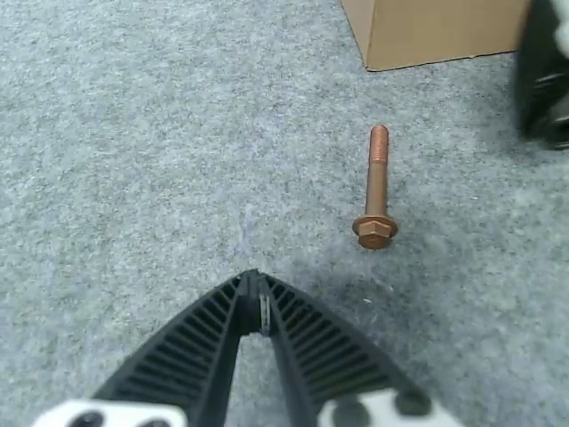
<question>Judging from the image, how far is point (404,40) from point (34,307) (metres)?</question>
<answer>0.246 metres</answer>
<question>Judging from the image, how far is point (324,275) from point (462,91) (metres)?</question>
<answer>0.147 metres</answer>
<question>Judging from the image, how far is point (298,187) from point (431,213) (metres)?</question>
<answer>0.070 metres</answer>
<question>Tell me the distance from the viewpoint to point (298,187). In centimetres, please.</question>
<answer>21.7 centimetres</answer>
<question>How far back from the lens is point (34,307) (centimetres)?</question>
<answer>19.2 centimetres</answer>
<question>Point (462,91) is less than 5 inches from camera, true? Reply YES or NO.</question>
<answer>NO</answer>
